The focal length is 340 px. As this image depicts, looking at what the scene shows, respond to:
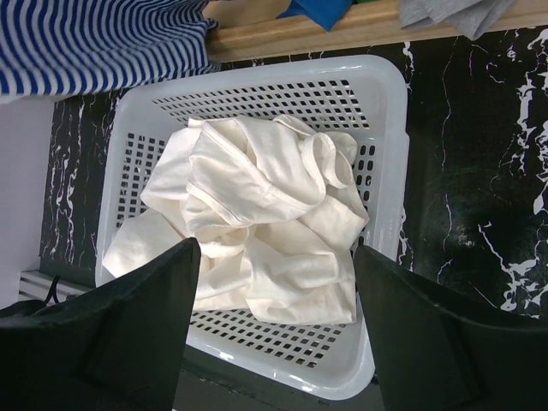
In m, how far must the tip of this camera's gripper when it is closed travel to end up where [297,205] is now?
0.175

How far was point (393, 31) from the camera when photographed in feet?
1.063

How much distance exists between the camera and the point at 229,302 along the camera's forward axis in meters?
0.354

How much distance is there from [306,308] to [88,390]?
0.908 ft

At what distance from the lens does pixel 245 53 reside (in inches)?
16.75

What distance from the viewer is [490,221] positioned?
29.4 cm

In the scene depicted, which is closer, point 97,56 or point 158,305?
point 158,305

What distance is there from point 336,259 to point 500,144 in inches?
7.00

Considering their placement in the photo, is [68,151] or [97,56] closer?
[97,56]

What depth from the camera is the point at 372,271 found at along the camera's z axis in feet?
0.399

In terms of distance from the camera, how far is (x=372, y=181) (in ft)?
1.130

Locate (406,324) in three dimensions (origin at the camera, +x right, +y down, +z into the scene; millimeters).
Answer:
(35, 31, 90)

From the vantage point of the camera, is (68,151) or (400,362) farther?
(68,151)

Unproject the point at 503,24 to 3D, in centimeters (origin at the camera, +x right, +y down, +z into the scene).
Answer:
(19.9, -16.2, 29.1)

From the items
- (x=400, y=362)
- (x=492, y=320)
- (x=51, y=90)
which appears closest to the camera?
(x=492, y=320)

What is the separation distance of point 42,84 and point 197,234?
0.595 ft

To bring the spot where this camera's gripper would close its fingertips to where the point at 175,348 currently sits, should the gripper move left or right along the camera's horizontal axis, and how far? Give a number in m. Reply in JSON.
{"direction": "left", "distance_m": 0.034}

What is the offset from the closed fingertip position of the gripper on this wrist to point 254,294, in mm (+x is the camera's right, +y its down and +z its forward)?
(-19, 61, 166)

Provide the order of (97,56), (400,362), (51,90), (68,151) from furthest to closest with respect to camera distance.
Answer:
1. (68,151)
2. (97,56)
3. (51,90)
4. (400,362)

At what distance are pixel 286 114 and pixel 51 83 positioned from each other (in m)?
0.213

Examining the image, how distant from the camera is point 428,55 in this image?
32.9 centimetres

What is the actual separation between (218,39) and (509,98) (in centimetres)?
31.8

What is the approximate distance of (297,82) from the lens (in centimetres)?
29.3

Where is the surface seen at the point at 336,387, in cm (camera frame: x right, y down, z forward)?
(4.3, 13.2, 24.6)

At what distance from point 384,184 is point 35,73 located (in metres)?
0.294

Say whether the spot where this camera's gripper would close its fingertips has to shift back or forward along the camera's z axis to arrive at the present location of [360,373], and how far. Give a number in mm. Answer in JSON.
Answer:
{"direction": "forward", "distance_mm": 89}

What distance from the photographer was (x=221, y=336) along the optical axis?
0.319 m
